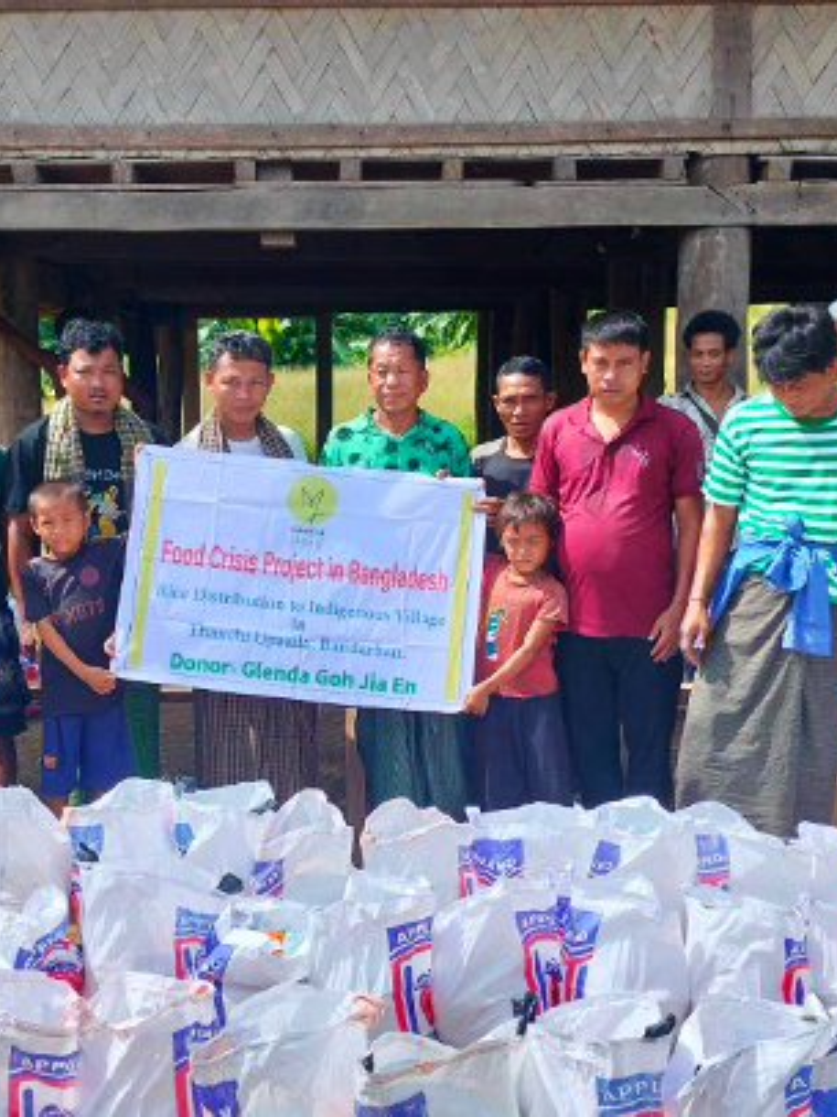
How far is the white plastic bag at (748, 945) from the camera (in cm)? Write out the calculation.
Edges: (685, 945), (809, 945)
Physical span ≈ 23.5 cm
Span in pixels = 809 - 685 = 124 px
Focal length ≈ 1470 px
Depth = focal length × physical span / span in pixels = 1470 × 23.5 / 124 = 278.6 cm
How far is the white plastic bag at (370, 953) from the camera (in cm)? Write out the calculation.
Edges: (381, 873), (381, 1029)
Physical span ≈ 29.8 cm
Span in pixels = 1029 - 873 = 156 px
Depth = focal length × physical span / span in pixels = 1470 × 29.8 / 156 = 280.8 cm
